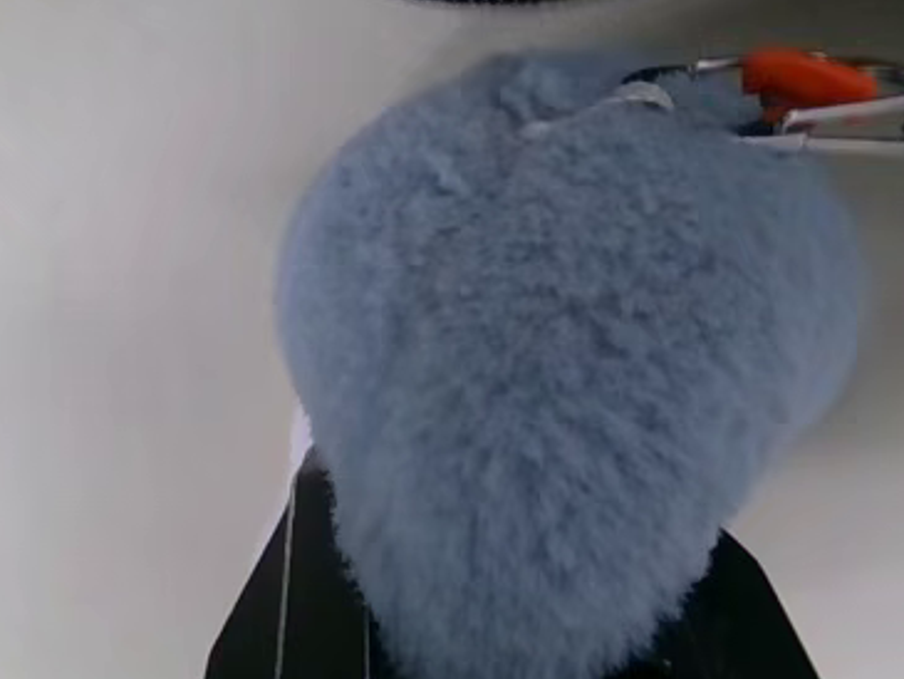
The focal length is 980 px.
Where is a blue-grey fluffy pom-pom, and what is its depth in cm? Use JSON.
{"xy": [568, 358], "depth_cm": 6.2}
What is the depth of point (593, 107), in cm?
7.0
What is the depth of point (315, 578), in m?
0.065
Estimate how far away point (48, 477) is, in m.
0.131
